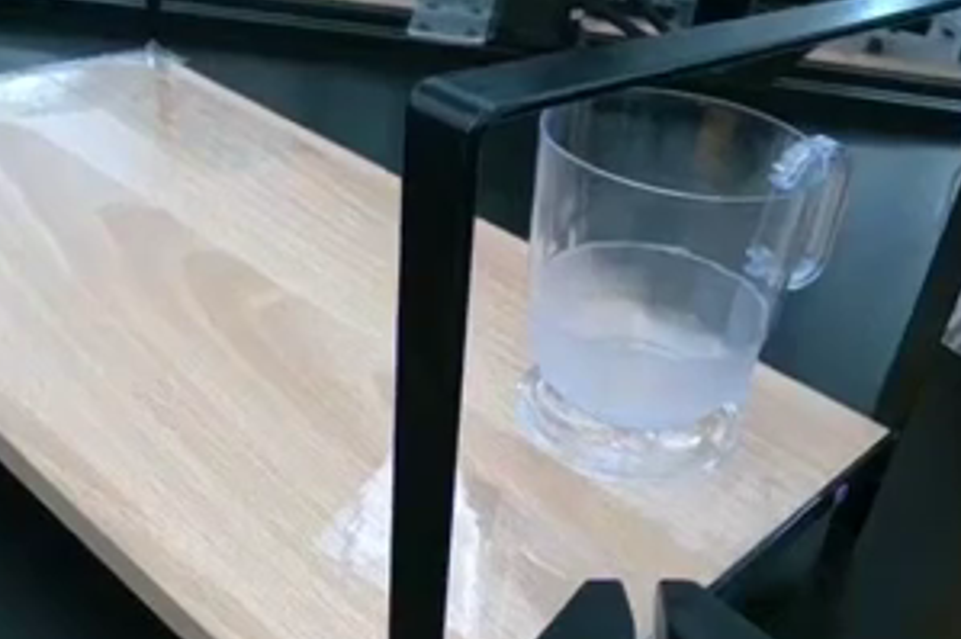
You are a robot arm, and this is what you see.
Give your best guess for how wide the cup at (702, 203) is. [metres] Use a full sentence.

The breadth of the cup at (702, 203) is about 0.064m.

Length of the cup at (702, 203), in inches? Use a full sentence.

Based on the photo, the length of the cup at (702, 203) is estimated at 4.1in.

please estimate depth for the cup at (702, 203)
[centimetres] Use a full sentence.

In camera coordinates, the cup at (702, 203) has a depth of 23.7cm.

